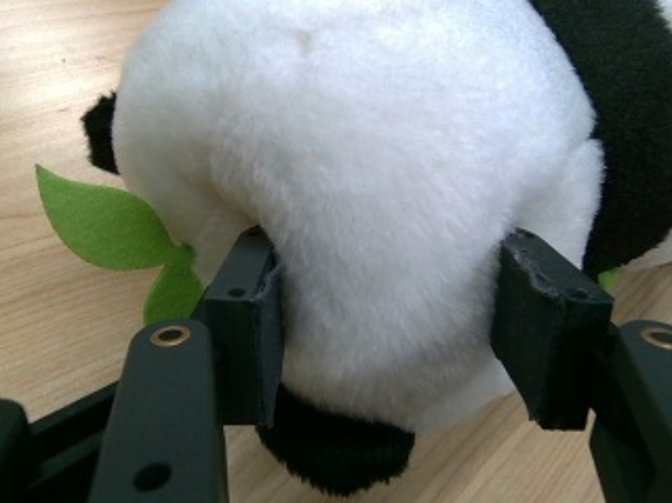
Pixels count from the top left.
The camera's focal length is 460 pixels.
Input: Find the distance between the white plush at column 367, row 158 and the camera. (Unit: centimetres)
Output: 9.0 cm.
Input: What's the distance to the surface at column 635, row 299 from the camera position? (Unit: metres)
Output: 0.208 m.
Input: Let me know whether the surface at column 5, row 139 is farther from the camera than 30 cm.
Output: Nope.
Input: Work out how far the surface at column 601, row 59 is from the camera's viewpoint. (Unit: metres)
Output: 0.108 m.
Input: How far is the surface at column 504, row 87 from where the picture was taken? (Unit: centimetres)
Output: 9.7 cm.
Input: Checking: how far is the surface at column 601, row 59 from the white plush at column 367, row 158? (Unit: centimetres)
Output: 6.5 cm.
